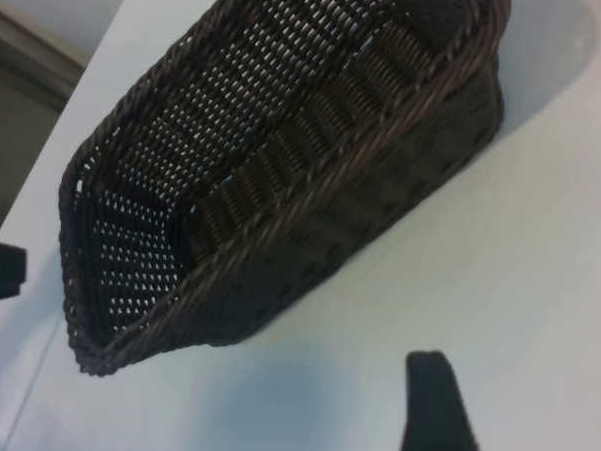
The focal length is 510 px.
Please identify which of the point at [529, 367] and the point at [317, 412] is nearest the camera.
The point at [529, 367]
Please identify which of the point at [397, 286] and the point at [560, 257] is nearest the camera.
The point at [560, 257]
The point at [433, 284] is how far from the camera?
~279 mm
